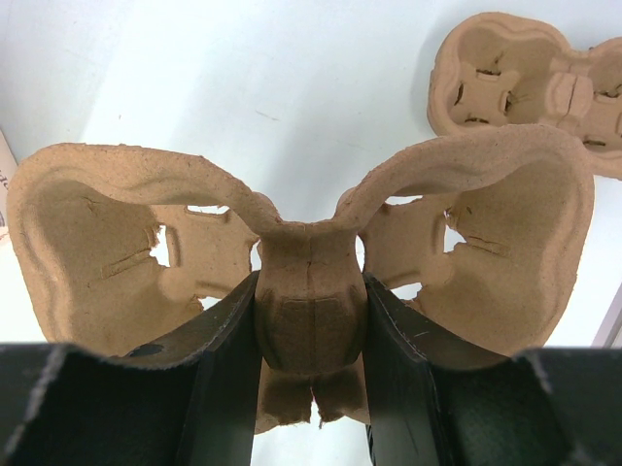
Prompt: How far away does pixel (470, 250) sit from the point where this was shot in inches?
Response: ~6.4 inches

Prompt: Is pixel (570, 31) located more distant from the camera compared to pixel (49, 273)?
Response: yes

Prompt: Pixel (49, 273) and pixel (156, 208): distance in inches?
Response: ~1.8 inches

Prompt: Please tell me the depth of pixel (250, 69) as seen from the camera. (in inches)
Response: ~14.4 inches

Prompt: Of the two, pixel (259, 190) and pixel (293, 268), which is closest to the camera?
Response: pixel (293, 268)

